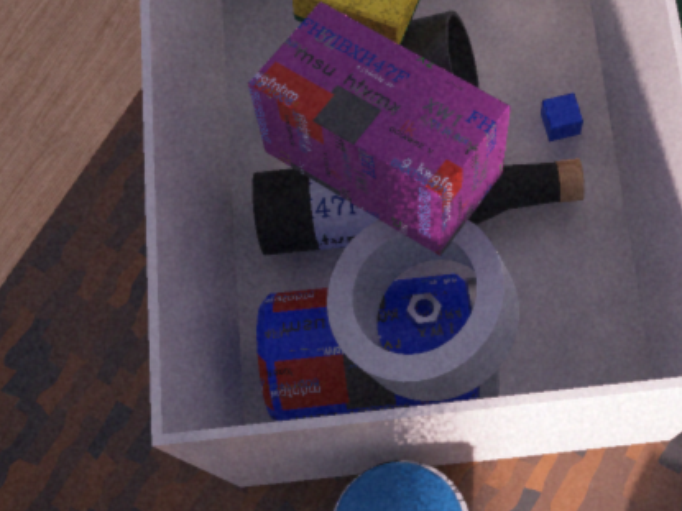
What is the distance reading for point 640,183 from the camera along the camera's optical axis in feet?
2.347

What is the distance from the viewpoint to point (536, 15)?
32.94 inches

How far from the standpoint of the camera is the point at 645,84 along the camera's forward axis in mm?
667

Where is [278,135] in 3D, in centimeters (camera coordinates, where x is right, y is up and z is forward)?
(-3.6, 6.9, 62.9)

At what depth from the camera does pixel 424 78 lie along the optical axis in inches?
23.26

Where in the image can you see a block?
(561, 117)

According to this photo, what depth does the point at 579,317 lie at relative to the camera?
761 mm

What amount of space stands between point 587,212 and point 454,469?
21.2 centimetres

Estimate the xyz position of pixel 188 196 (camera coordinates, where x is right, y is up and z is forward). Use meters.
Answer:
(-0.092, 0.036, 0.668)

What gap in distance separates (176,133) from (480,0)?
310 millimetres

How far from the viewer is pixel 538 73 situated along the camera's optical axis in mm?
822

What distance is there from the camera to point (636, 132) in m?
0.708

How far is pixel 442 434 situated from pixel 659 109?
9.19 inches

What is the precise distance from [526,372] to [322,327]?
0.528 ft

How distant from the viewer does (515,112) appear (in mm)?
814
